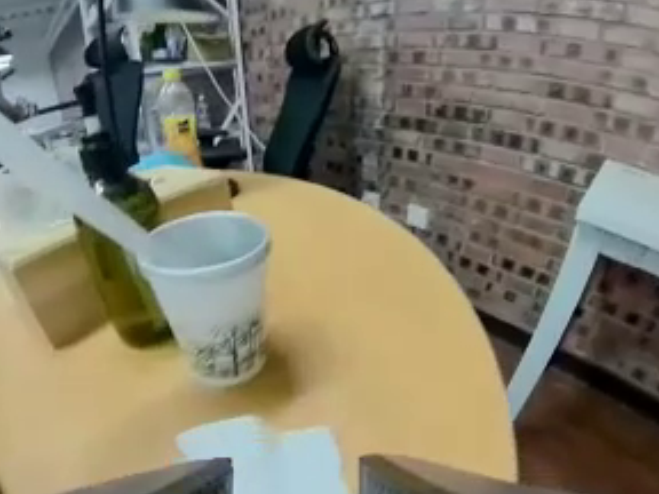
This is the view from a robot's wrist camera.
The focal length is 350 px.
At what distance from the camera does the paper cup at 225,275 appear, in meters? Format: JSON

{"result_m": 0.177}

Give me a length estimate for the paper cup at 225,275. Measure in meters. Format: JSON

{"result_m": 0.114}

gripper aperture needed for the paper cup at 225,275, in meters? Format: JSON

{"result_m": 0.058}

